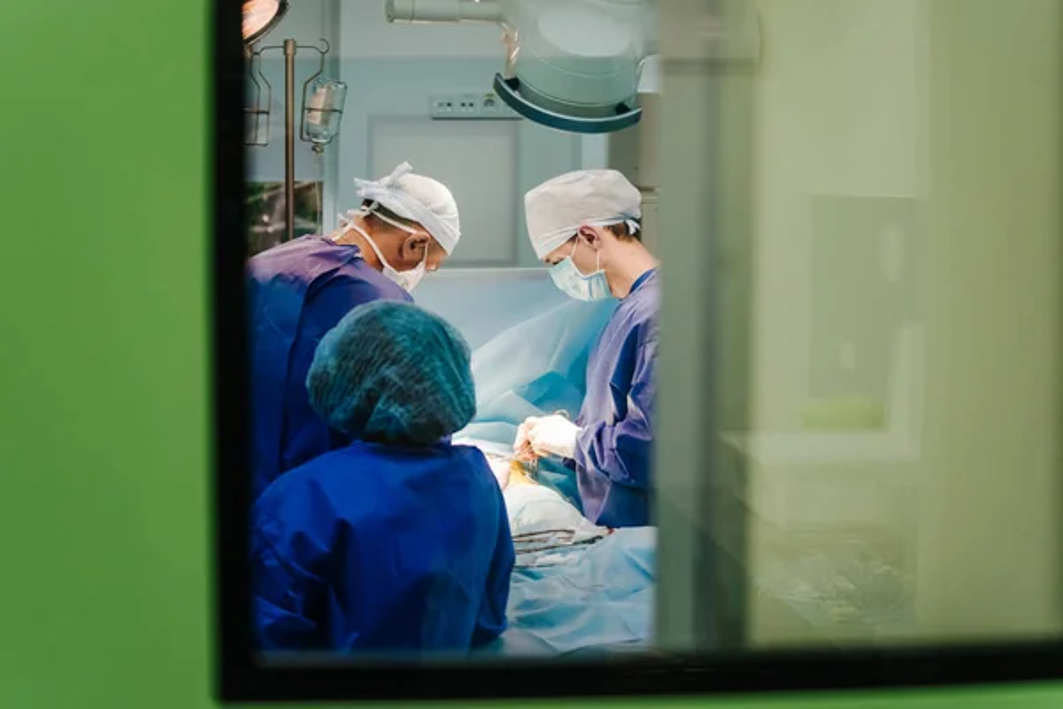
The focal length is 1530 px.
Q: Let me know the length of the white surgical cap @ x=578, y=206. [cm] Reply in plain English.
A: Roughly 23 cm.
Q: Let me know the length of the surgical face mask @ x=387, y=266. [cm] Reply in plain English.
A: Roughly 18 cm.
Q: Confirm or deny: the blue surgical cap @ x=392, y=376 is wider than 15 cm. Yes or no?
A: Yes.
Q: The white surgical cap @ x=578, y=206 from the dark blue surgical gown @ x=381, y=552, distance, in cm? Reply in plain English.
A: Best guess: 79 cm.
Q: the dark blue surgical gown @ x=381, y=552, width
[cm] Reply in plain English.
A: Best guess: 51 cm.
